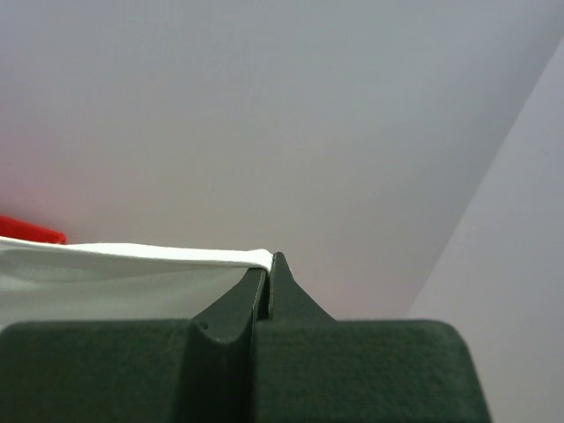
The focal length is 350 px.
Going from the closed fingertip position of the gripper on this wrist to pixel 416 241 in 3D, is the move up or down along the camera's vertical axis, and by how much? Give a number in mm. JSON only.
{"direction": "down", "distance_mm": 45}

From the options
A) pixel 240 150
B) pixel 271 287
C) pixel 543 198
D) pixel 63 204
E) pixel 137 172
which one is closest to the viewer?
pixel 271 287

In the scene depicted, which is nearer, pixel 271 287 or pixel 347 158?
pixel 271 287

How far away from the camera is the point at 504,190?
2.095 ft

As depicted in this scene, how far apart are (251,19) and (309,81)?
15.0cm

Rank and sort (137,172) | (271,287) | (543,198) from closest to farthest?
(271,287) < (543,198) < (137,172)

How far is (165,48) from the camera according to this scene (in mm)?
663

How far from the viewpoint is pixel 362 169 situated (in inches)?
28.36

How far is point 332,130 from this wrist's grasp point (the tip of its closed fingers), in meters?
0.58

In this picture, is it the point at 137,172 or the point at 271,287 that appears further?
the point at 137,172

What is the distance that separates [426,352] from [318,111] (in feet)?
2.24

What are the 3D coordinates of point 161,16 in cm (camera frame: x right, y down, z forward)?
(-22.8, -36.6, 63.6)

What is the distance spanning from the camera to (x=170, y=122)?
731mm

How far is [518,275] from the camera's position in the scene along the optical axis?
2.027ft

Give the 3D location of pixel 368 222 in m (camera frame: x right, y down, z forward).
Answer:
(0.189, 0.020, 0.776)

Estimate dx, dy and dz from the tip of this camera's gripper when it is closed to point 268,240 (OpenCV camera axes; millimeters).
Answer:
(-33, 45, 688)

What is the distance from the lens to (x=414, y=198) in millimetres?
733

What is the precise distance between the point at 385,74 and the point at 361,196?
9.78 inches

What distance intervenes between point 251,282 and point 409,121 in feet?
2.10

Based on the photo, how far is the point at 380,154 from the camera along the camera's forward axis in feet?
2.30

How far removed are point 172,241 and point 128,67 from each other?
41.5cm

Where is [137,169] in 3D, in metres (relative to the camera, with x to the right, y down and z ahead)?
(-0.339, -0.101, 0.798)

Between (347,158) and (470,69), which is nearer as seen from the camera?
(470,69)

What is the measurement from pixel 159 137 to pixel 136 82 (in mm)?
117

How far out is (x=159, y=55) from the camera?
66.9 cm

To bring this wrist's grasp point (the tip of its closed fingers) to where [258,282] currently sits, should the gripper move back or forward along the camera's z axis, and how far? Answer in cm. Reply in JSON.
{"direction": "back", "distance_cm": 4.2}

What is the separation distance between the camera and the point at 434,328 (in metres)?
0.03
